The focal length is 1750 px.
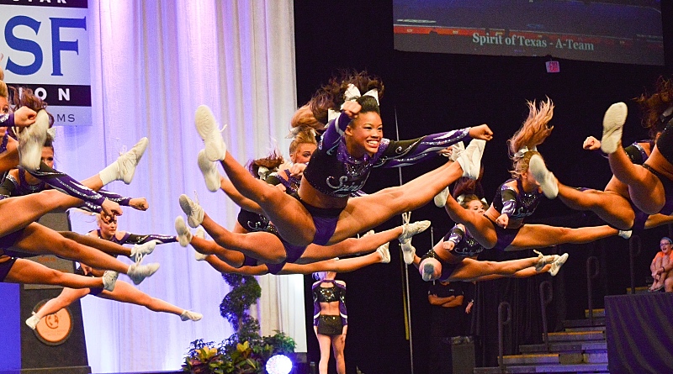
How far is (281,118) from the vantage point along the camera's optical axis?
21000mm

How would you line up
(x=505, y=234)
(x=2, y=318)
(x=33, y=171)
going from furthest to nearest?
1. (x=2, y=318)
2. (x=505, y=234)
3. (x=33, y=171)

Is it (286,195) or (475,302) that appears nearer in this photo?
(286,195)

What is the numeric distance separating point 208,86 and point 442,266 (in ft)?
25.6

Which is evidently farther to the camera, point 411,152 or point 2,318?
point 2,318

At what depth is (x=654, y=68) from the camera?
22250 millimetres

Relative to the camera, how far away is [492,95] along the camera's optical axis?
21656 mm

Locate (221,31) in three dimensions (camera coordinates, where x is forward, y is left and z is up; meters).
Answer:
(20.78, 1.36, 1.85)

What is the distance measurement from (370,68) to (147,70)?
2600 mm

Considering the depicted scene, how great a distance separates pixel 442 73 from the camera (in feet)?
69.3

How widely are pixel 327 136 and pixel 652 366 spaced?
5917mm

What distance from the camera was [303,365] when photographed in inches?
699

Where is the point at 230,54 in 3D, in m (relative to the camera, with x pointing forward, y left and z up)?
(20.84, 1.26, 1.58)

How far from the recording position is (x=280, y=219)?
32.7 ft

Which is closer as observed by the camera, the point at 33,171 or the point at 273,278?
the point at 33,171

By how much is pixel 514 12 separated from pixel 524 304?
3.42 metres

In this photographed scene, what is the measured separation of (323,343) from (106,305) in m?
2.74

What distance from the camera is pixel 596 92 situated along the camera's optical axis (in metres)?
22.3

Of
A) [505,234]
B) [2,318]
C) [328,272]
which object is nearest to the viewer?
[505,234]

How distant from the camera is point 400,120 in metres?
21.3

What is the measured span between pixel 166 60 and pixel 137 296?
733 centimetres

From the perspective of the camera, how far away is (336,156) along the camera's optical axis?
972cm

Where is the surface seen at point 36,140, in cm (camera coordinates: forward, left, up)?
(865, 148, 23)
